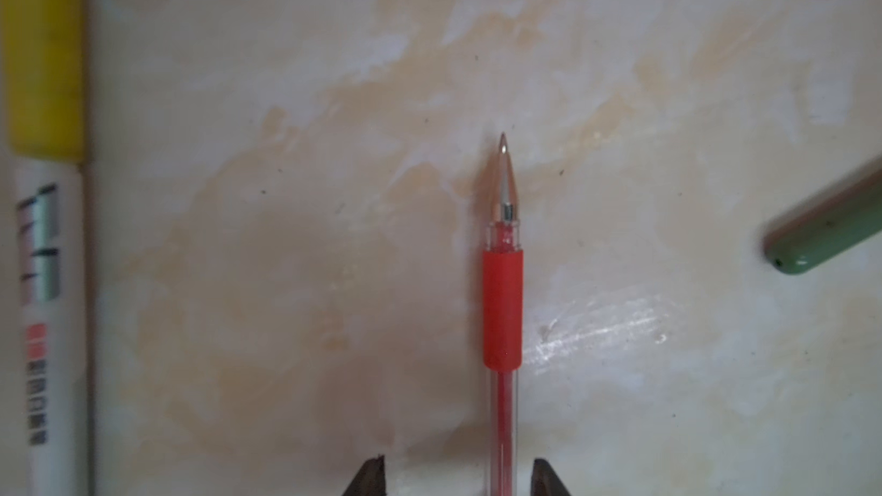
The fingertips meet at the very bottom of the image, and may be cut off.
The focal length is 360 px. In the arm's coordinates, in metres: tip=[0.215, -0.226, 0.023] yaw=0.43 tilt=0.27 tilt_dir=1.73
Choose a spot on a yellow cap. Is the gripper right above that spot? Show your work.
Yellow cap: pixel (45, 55)
Where the gripper would land: (450, 440)
Offset right in the image: about -0.083 m
Offset up in the image: about 0.093 m
Image right, in the arm's axes = (cos(yaw), sin(yaw)) = (cos(0.43), sin(0.43)) = (0.909, 0.417)
Image up, in the arm's axes = (-sin(yaw), cos(yaw)) = (-0.417, 0.909)
Move = offset right * image right + offset up * image up = -0.083 * (0.909, 0.417) + 0.093 * (-0.417, 0.909) = (-0.114, 0.050) m
Goal = tip + move = (0.215, -0.226) + (-0.114, 0.050) = (0.101, -0.176) m
Distance to move = sqrt((-0.114)^2 + 0.050^2) = 0.124 m
Lined up (within 0.02 m)? 0.124 >= 0.02, so no
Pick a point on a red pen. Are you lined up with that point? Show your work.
Red pen: pixel (500, 299)
Where the gripper would land: (450, 440)
Offset right in the image: about 0.012 m
Offset up in the image: about 0.043 m
Image right, in the arm's axes = (cos(yaw), sin(yaw)) = (cos(0.43), sin(0.43)) = (0.909, 0.417)
Image up, in the arm's axes = (-sin(yaw), cos(yaw)) = (-0.417, 0.909)
Move = offset right * image right + offset up * image up = 0.012 * (0.909, 0.417) + 0.043 * (-0.417, 0.909) = (-0.007, 0.044) m
Goal = tip + move = (0.215, -0.226) + (-0.007, 0.044) = (0.208, -0.182) m
Distance to move = sqrt((-0.007)^2 + 0.044^2) = 0.045 m
Lined up (within 0.02 m)? 0.045 >= 0.02, so no
